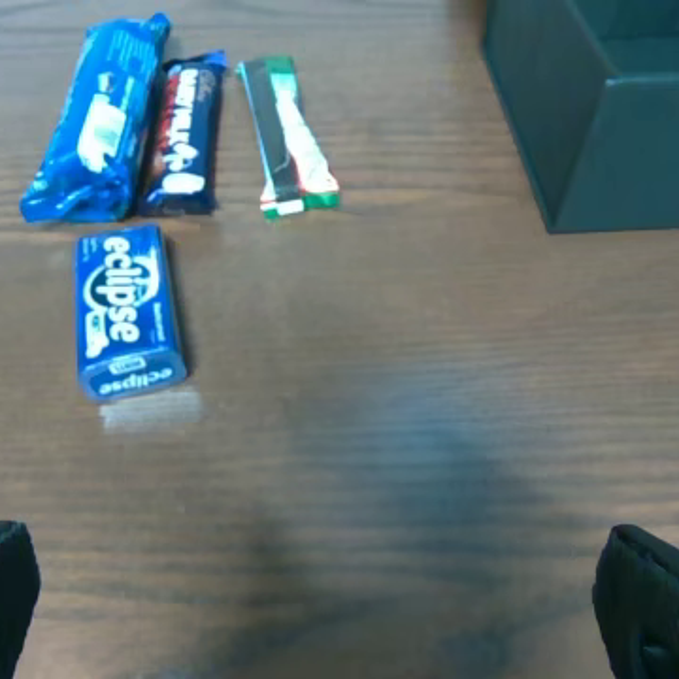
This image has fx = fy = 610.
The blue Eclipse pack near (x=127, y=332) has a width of 0.038 m.
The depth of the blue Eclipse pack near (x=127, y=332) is 0.238 m.
